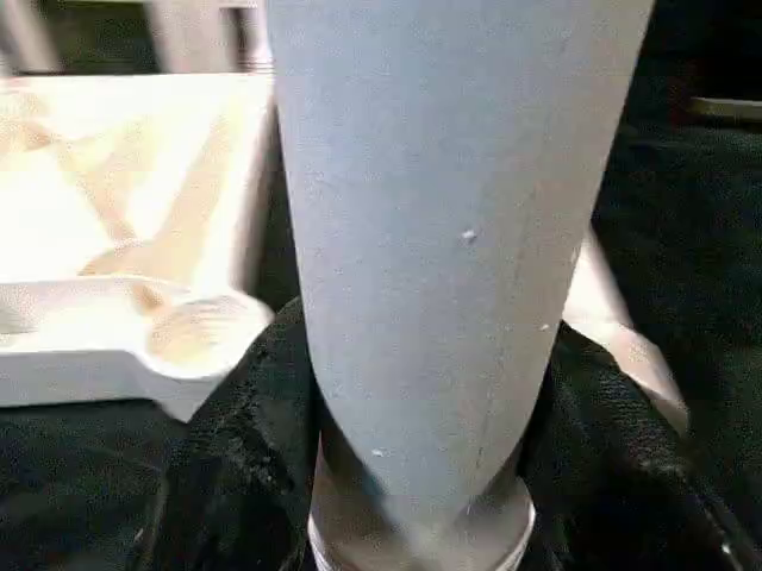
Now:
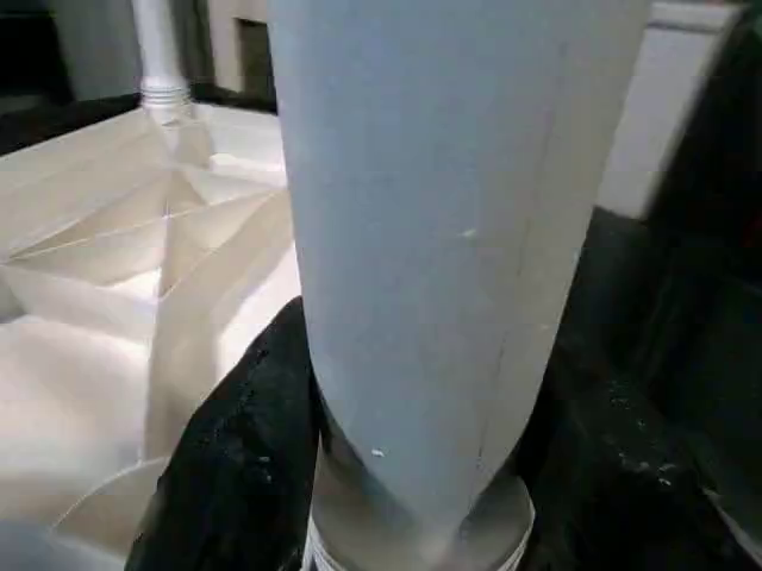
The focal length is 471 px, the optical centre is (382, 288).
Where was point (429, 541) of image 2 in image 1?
moved
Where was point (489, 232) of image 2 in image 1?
moved
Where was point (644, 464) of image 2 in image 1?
on the gripper
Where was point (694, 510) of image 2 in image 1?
on the gripper
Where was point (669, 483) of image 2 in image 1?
on the gripper
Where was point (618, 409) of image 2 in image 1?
on the gripper
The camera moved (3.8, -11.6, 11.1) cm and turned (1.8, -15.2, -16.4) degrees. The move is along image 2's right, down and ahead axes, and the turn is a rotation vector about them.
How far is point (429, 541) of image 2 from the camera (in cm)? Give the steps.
Match in image 1: it moved, so can't triangulate
Depth by eye ≈ 7.7 cm
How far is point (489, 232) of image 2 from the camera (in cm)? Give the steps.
Match in image 1: it moved, so can't triangulate
Depth by eye ≈ 5.2 cm
